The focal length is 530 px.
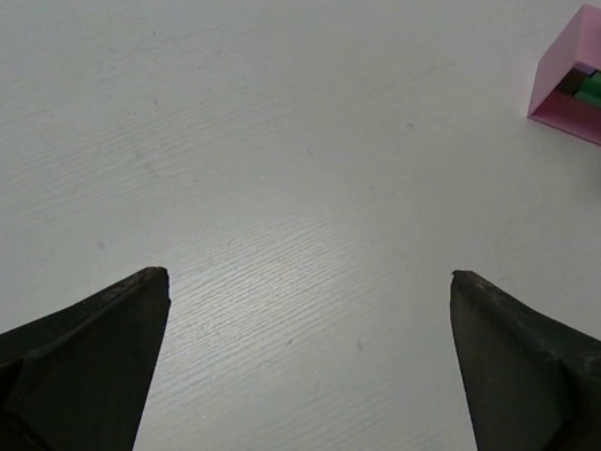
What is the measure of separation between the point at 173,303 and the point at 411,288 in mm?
169

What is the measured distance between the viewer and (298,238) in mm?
388

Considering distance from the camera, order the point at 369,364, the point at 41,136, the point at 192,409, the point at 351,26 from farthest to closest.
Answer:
1. the point at 351,26
2. the point at 41,136
3. the point at 369,364
4. the point at 192,409

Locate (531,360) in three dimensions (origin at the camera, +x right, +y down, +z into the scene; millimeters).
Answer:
(39, 22, 86)

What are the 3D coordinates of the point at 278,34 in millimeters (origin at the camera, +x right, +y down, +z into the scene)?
(-19, -164, 452)

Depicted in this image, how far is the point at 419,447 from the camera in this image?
1.133 ft

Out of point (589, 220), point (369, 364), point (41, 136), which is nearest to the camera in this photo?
point (369, 364)

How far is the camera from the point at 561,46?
0.44 m

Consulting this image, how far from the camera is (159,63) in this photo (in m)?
0.42

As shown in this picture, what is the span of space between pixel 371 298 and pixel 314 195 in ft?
0.29

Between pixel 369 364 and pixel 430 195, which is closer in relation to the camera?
pixel 369 364

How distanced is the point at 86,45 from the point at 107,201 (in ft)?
0.45

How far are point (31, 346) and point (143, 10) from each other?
41.3cm

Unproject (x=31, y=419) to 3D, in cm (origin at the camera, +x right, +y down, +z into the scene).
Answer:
(-4.3, 3.1, 8.5)

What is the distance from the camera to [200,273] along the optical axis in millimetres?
369

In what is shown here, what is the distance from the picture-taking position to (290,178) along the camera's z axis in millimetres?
405

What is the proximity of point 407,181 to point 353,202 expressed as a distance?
0.05m

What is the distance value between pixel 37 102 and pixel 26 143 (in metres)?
0.03

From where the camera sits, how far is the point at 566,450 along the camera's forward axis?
0.07 metres

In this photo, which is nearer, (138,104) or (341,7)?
(138,104)

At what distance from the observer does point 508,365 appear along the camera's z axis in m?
0.10

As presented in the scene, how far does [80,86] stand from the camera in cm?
40.9

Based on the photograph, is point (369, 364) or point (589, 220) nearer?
point (369, 364)
